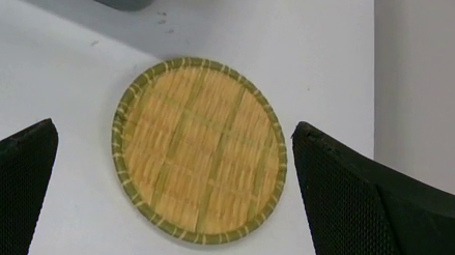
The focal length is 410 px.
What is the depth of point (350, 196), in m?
0.095
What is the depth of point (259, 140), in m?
0.410
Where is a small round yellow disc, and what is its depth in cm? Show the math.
Position in the image: (199, 151)
Edges: (200, 58), (200, 244)
Apparent size = 244 - 58 = 186 px
Physical size ≈ 17.7 cm
Depth = focal length × physical size / apparent size = 410 × 17.7 / 186 = 39.0 cm
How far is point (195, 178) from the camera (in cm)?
37.0
